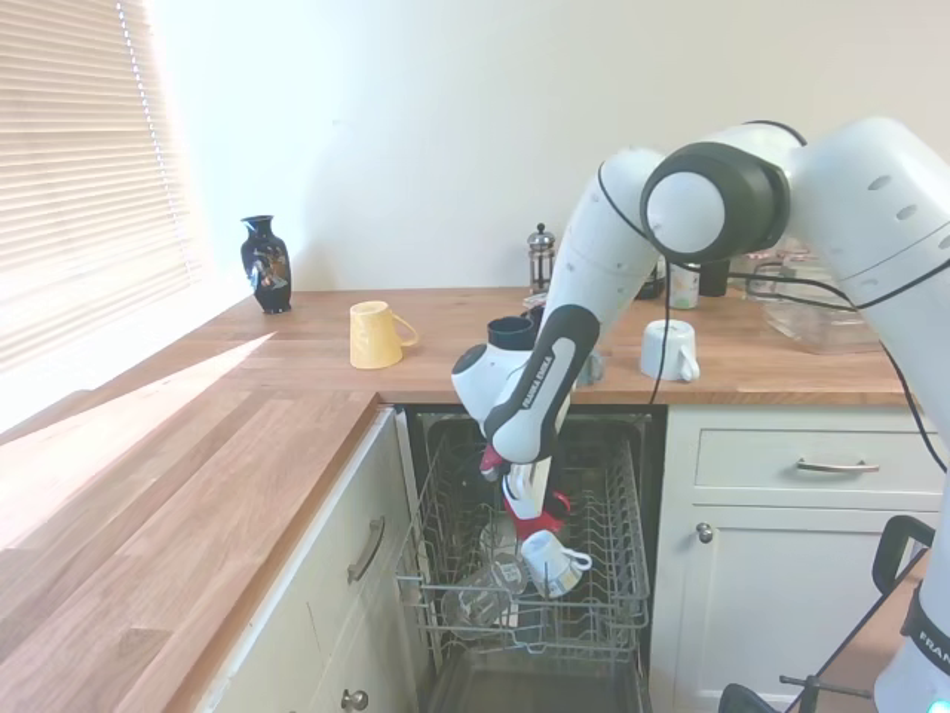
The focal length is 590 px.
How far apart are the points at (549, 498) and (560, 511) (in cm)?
4.3
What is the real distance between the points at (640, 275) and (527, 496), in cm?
38.8
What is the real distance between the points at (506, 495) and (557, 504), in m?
0.142
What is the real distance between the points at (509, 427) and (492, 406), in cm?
11.1
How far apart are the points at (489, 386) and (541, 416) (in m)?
0.134
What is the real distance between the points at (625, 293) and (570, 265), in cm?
7.0
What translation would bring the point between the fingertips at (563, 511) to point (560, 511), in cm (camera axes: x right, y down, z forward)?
-0.7, -0.4, -1.6
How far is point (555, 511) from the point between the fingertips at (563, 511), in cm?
2.1
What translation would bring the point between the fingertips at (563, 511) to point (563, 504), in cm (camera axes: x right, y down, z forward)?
-0.3, -1.8, -1.9
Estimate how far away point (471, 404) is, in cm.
87.5
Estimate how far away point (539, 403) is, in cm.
73.4
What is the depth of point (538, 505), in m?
0.906
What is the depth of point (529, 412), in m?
0.744
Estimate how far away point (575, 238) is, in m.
0.670
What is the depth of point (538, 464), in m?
0.949
